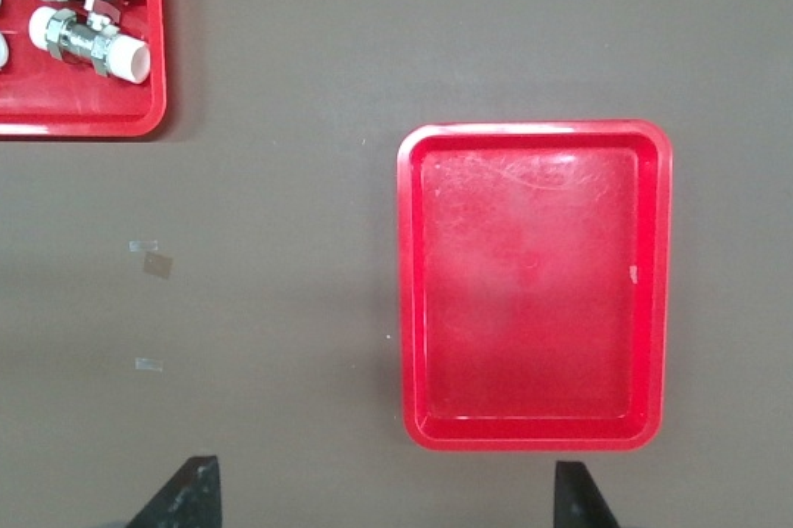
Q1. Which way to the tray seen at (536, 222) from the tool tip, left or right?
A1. Hmm, right.

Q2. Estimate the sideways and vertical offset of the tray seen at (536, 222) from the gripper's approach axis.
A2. The gripper should go 12.3 cm right and 5.4 cm up.

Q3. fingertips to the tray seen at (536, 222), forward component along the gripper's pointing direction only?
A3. About 42.5 cm, forward only.

